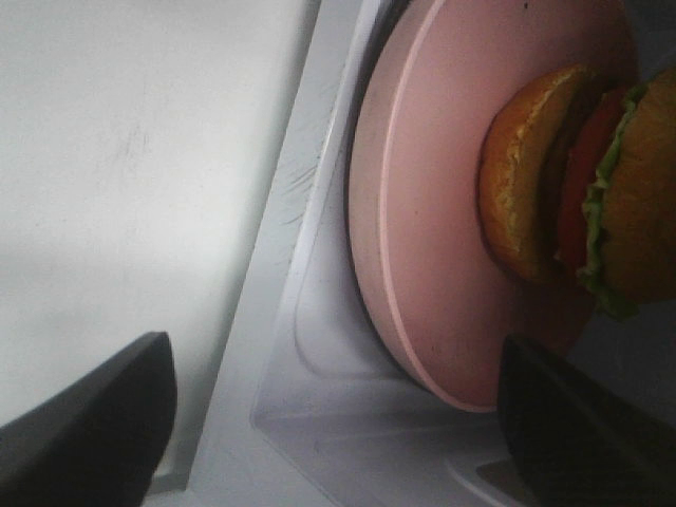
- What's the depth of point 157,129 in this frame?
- 8.2 in
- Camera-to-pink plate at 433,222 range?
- 9.9 in
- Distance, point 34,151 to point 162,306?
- 3.0 in
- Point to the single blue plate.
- can't see any single blue plate
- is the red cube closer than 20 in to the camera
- not in this picture
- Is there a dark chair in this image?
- no
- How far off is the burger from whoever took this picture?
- 9.4 in
